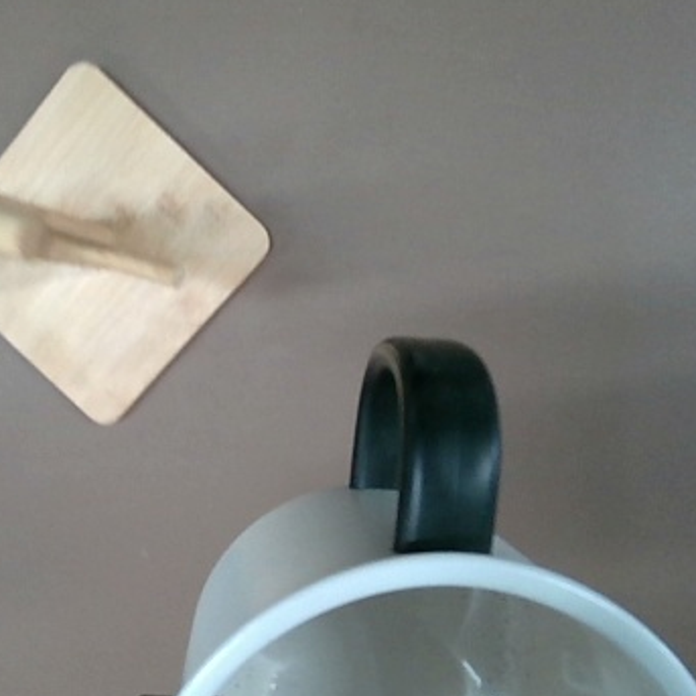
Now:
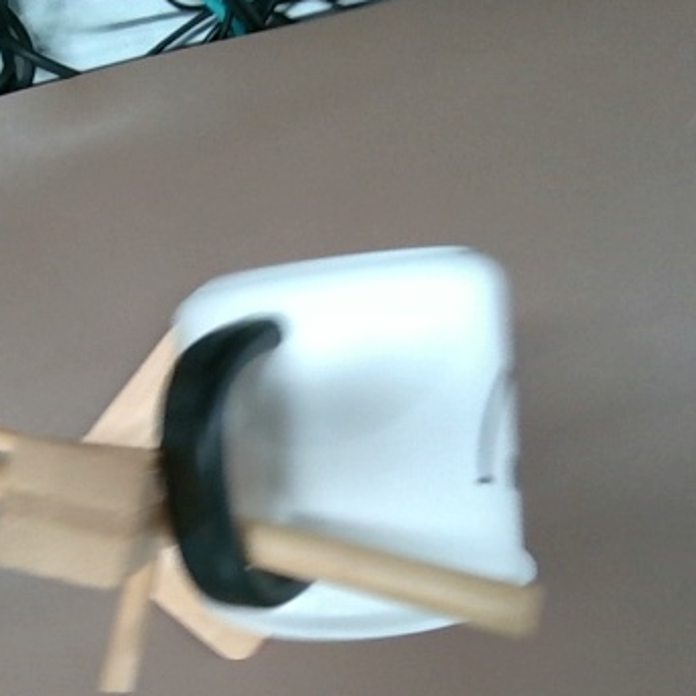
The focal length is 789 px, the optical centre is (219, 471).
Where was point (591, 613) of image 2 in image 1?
hidden
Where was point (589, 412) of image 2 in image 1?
[460, 199]
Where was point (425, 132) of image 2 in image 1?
out of view
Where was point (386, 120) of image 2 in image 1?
out of view
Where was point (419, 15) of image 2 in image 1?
out of view
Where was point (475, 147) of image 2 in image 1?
out of view
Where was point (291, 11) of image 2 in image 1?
out of view
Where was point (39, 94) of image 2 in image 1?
out of view
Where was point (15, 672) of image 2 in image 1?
out of view
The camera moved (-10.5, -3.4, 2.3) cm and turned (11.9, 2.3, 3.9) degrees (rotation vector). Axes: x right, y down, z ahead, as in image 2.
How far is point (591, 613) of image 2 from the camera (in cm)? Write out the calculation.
In image 1: hidden, so can't triangulate
Estimated depth: about 46.5 cm
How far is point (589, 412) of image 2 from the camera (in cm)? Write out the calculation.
In image 1: (460, 199)
Lens distortion: small
Without the rotation = (460, 199) rotated by (-11.9, -2.3, -3.9) degrees = (402, 361)
Disparity in x = 402 - 589 = -187 px
Pixels from centre = 402 - 219 = 183 px
Depth = (focal length * move right - pixels from centre * move ahead) / disparity = (789 * (-10.5) - 183 * 2.3) / (-187) = (-8284.5 - 420.9) / (-187) = -8705.4 / (-187) = 46.6 cm
